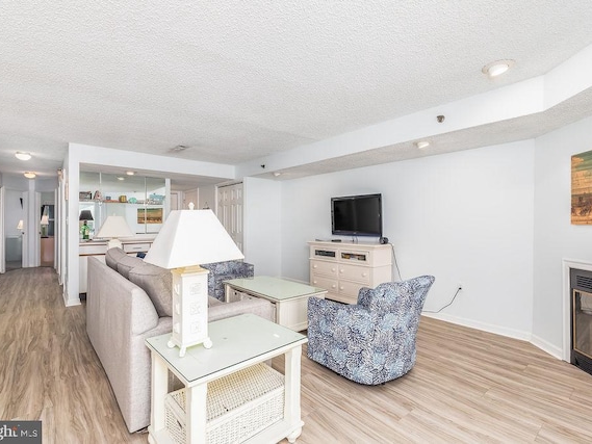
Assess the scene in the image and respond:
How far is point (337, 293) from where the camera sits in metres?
4.68

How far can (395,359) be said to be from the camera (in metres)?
2.34

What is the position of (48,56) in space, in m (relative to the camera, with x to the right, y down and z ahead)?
(-1.71, -1.14, 2.14)

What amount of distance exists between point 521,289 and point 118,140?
5.45 metres

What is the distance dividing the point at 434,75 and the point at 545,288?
2.39 metres

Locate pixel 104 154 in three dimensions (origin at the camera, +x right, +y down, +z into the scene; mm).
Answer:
(-2970, -1051, 4798)

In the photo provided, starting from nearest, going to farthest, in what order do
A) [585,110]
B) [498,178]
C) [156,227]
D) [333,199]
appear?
[585,110] < [498,178] < [333,199] < [156,227]

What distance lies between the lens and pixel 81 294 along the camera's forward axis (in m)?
5.19

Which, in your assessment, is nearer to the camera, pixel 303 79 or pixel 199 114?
pixel 303 79

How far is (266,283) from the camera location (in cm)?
388

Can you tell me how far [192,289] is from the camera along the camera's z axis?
65.3 inches

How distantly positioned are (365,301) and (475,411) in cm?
102

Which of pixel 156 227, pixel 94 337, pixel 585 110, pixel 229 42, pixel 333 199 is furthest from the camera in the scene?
pixel 156 227

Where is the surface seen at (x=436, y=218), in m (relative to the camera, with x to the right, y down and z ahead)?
(1.87, -0.04, 4.00)

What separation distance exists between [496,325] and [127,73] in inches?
173

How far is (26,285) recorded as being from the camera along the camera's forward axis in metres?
6.02

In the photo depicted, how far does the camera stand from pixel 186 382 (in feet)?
4.34

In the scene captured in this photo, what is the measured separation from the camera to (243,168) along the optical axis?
606 centimetres

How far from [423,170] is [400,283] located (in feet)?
7.86

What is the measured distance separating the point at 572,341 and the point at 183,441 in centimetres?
321

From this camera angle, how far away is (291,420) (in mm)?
1782

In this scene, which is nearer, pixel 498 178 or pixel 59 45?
pixel 59 45

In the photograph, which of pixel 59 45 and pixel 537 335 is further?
pixel 537 335
